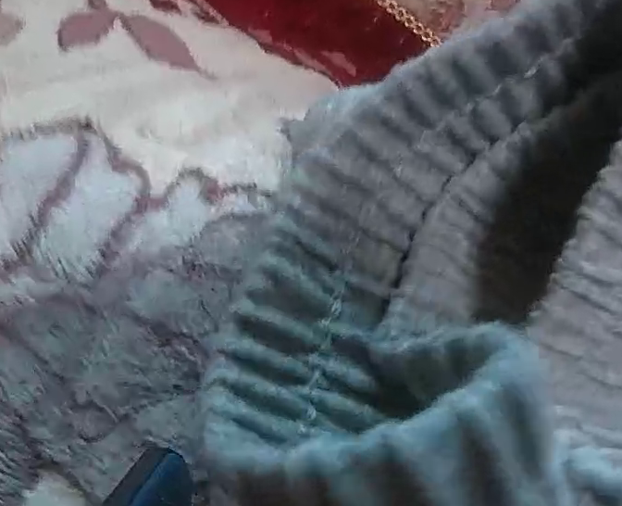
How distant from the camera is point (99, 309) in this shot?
0.472 ft

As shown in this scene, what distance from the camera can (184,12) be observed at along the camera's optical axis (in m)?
0.30

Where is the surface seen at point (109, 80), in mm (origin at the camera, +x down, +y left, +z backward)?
(-70, 85, -216)

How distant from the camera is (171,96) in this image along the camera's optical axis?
228mm

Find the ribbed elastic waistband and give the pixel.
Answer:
[436, 219]

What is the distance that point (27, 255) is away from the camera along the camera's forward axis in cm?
14.6

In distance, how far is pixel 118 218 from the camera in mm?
167

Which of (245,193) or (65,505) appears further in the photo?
(245,193)

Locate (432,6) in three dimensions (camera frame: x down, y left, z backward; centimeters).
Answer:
(-17.7, -8.0, -37.3)

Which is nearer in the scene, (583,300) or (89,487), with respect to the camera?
(583,300)

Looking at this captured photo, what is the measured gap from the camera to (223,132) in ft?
0.72

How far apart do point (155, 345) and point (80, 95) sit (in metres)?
0.11

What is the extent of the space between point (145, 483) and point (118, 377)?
3.8cm

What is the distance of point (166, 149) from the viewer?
19.9cm

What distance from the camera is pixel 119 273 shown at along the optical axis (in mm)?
154

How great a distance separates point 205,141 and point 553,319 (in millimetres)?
164

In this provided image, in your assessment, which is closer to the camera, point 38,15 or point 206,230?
point 206,230

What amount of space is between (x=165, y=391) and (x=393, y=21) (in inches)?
12.56
